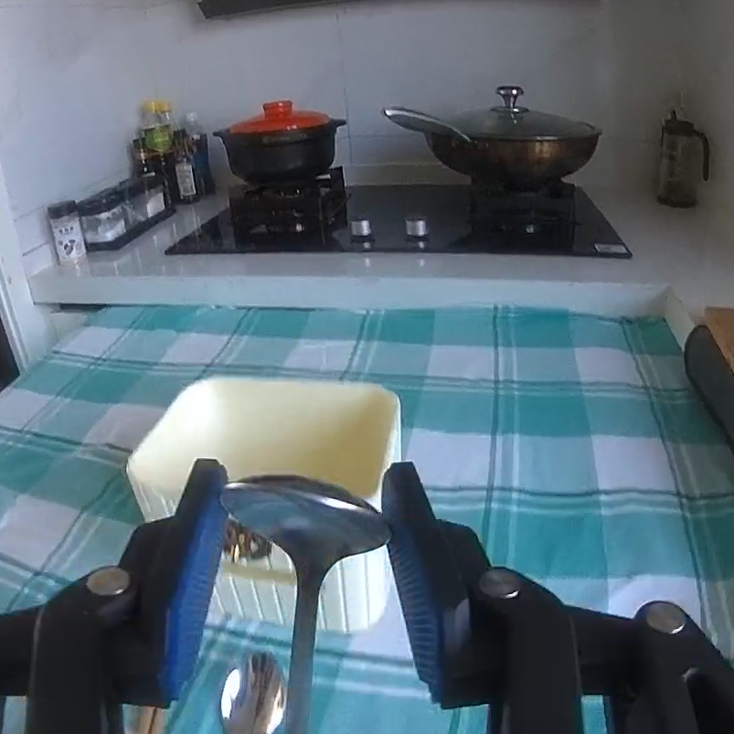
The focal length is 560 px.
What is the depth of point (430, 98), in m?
1.158
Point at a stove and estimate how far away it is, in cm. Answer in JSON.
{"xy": [318, 215], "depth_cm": 99.6}
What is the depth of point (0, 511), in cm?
47.6
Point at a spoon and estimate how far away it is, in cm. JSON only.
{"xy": [252, 701], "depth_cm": 28.5}
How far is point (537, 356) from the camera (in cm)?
62.8
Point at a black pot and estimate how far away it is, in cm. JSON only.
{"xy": [272, 156], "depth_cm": 97.1}
